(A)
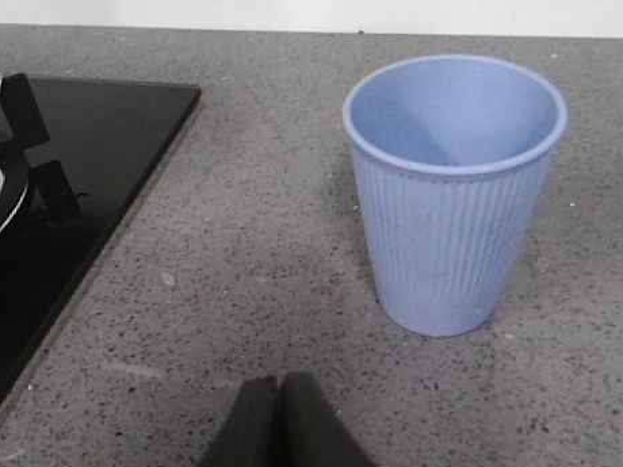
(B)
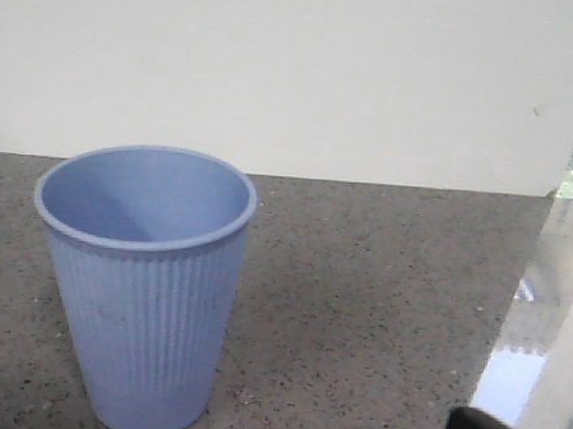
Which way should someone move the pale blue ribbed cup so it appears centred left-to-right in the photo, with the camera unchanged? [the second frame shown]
right
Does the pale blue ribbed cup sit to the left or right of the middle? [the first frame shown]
right
